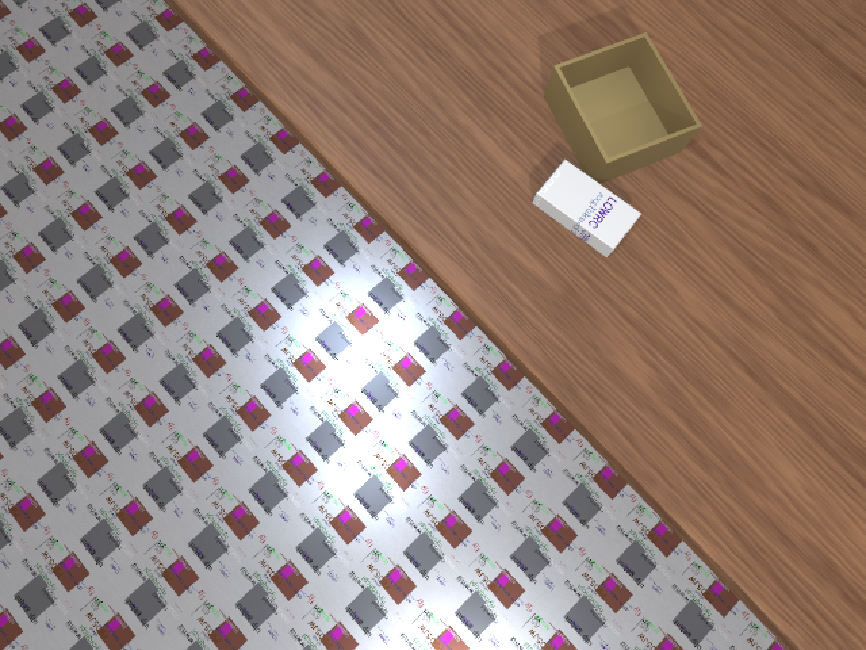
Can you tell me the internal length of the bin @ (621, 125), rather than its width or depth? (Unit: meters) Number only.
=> 0.083
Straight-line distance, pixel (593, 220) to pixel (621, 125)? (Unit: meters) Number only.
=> 0.098
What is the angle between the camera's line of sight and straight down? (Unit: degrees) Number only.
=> 14
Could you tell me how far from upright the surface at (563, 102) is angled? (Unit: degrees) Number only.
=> 0
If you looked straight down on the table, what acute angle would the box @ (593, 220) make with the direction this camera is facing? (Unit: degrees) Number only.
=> 56
